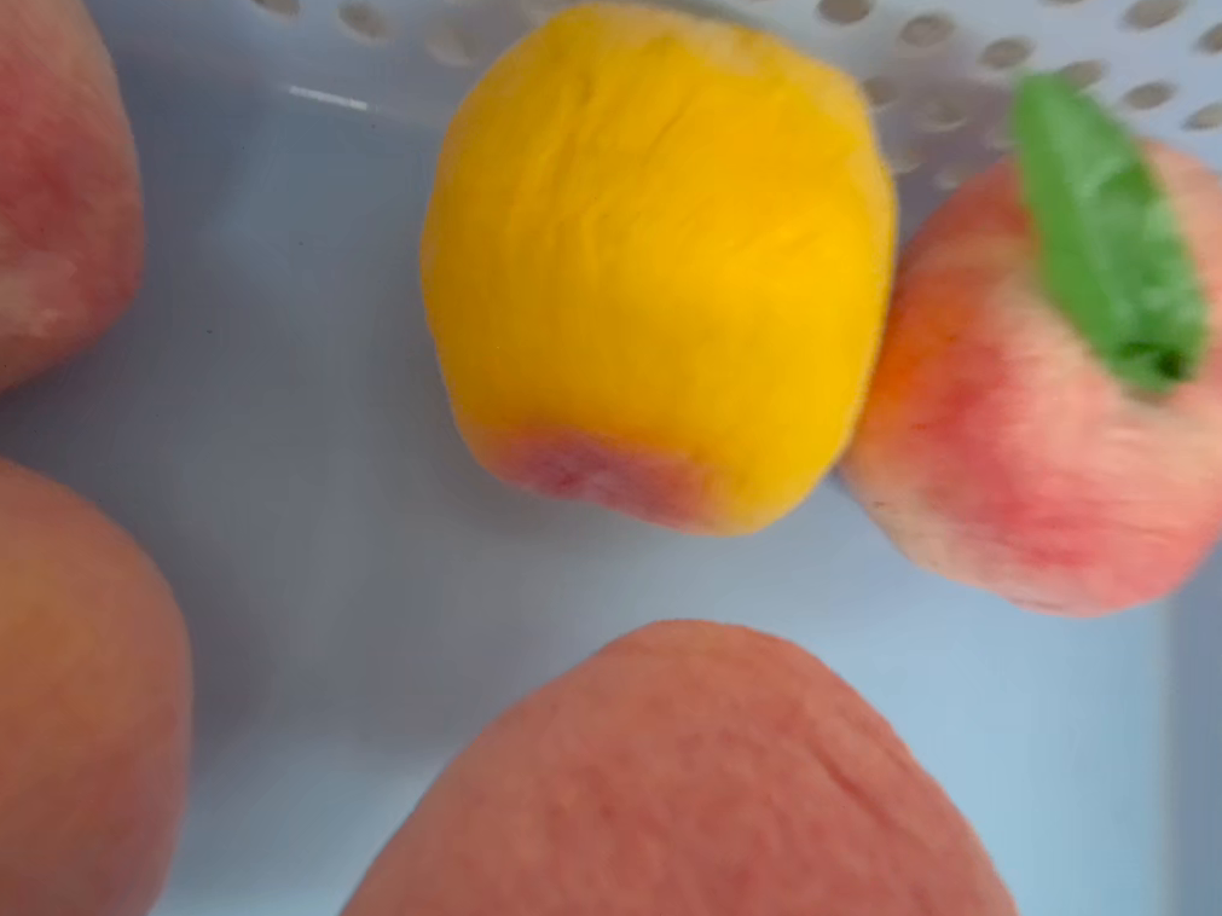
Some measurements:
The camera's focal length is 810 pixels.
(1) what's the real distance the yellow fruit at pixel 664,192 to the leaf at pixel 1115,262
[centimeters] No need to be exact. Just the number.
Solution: 7
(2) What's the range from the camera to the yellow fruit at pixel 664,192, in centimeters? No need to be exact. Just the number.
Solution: 10
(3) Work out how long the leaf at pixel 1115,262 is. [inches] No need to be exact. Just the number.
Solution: 2
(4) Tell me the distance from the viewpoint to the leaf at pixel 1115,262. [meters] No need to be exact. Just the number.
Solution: 0.12
